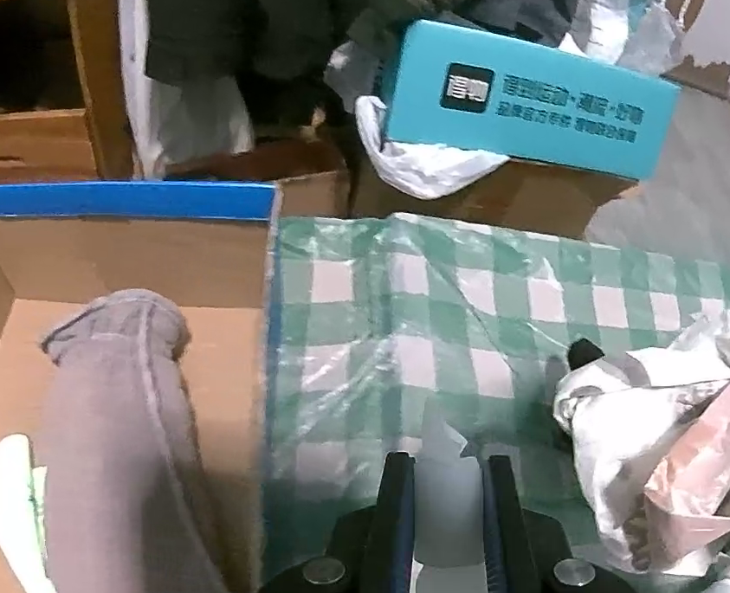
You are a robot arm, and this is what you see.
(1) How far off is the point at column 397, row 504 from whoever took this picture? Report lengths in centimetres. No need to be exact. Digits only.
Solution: 10
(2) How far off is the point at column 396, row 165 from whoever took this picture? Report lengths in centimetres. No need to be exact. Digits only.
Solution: 56
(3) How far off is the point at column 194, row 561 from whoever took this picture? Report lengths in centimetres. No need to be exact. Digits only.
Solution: 22
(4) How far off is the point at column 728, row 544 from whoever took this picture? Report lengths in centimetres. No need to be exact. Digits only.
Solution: 11
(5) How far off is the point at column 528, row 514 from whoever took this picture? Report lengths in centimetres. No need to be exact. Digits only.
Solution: 9
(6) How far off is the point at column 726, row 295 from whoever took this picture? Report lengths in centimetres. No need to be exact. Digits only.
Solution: 42
